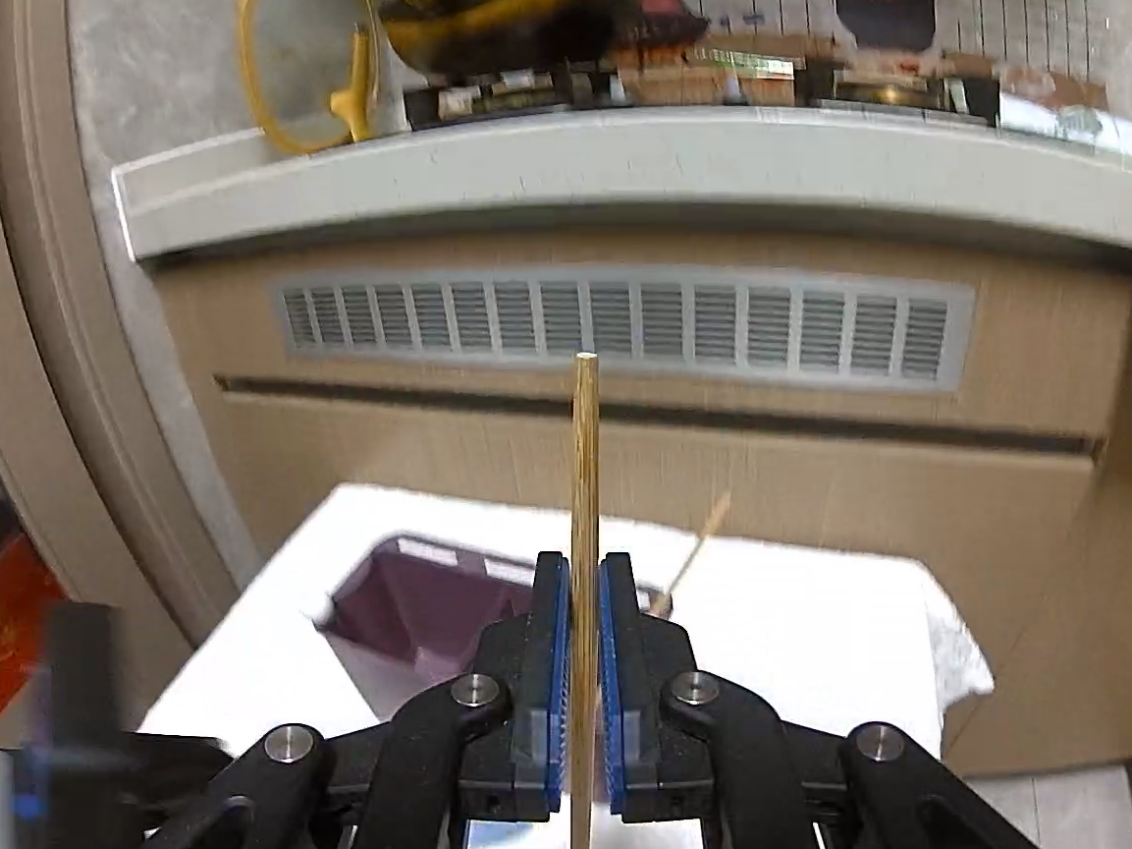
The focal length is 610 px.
Query: What's the actual width across the vent grille at pixel <768, 327>?
Result: approximately 3.0 in
Query: How much distance separates the camera from the vent grille at pixel <768, 327>?
Result: approximately 15.8 in
